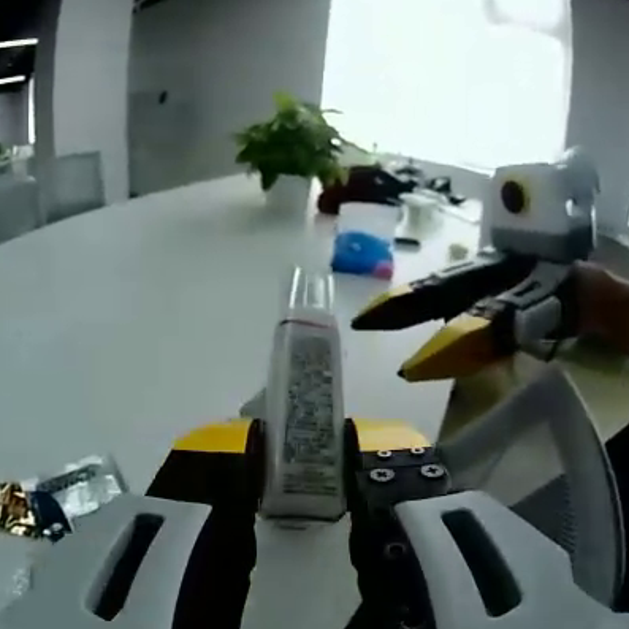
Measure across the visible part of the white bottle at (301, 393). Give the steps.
True span ≈ 2.8 cm
Edge pixels: (265, 392), (343, 395)
Span in the image = √((343 − 265)² + (395 − 392)²) = 78 px
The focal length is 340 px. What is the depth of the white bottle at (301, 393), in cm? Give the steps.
Distance = focal length × true span ÷ span in the image = 340 × 2.8 ÷ 78 = 12.2 cm
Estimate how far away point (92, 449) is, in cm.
27.8
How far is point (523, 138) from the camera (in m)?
1.58
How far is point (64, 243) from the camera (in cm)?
75.3
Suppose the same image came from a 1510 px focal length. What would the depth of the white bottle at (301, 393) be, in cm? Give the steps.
Distance = focal length × true span ÷ span in the image = 1510 × 2.8 ÷ 78 = 54.2 cm
